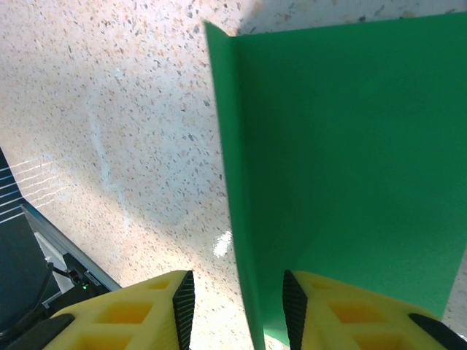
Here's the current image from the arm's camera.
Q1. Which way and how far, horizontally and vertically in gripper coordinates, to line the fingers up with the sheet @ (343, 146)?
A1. 4.1 cm to the right / 3.4 cm up

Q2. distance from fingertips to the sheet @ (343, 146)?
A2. 6.5 cm

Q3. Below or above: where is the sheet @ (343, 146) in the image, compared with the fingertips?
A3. above

